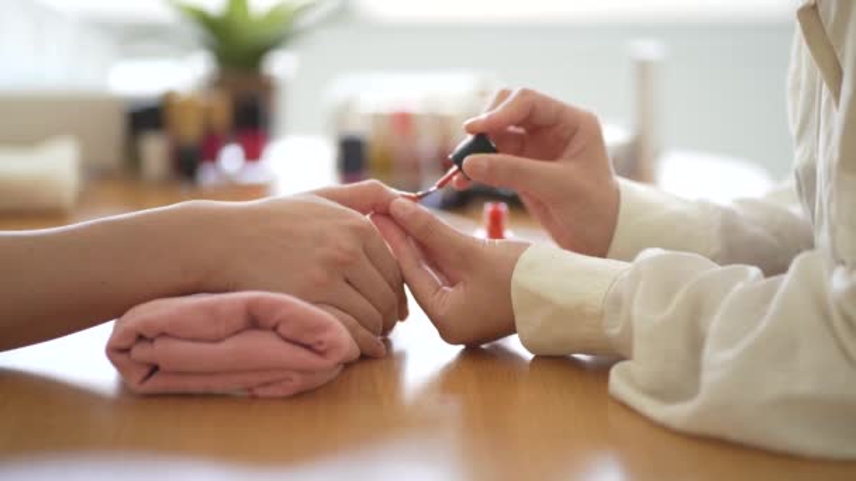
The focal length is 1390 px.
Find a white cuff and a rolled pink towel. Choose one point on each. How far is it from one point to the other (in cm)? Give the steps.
White cuff: pixel (562, 301), depth ≈ 90.0 cm
Rolled pink towel: pixel (228, 346), depth ≈ 85.3 cm
Difference across the image ≈ 21.0 cm
Depth difference = 90.0 - 85.3 = 4.7 cm
Distance = √(difference across the image² + depth difference²) = √(21.0² + 4.7²) = 21.5 cm
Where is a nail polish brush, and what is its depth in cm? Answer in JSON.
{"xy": [458, 161], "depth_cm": 101.5}
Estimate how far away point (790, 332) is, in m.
0.813
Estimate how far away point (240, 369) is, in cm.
85.8
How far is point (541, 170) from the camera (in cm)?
101.3
